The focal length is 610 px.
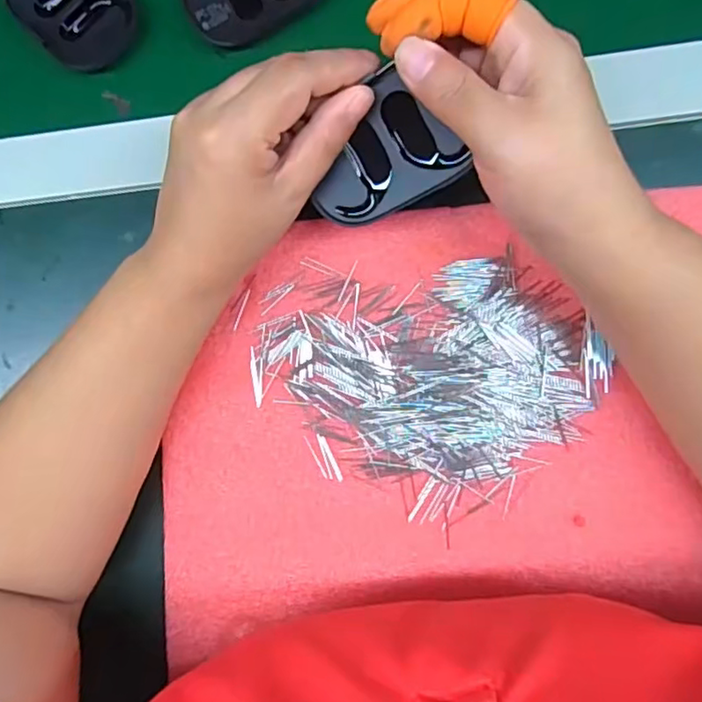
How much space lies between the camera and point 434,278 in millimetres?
334

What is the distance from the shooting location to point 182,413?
338 millimetres

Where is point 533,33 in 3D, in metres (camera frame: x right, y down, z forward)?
(0.071, -0.124, 0.236)

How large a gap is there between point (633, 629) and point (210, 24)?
36.5 centimetres

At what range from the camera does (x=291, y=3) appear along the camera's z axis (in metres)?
0.343

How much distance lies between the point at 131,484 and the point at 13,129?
0.248 meters

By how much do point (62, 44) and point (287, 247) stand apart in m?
0.184

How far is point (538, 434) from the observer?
330mm

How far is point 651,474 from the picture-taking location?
331 millimetres

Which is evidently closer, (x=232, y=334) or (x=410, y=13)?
(x=410, y=13)

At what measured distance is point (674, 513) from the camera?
1.085 feet

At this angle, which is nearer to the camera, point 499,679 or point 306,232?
point 499,679

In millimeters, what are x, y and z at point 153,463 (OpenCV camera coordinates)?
(-109, 62, 334)

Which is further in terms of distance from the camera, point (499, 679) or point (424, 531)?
point (424, 531)

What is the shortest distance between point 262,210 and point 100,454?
140mm

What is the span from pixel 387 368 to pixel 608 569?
15.2cm

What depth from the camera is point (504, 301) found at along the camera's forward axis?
333 mm

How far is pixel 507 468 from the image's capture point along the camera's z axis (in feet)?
1.088

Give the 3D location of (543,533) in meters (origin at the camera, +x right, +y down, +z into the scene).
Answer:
(0.100, 0.095, 0.333)

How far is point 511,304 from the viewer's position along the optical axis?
0.333m
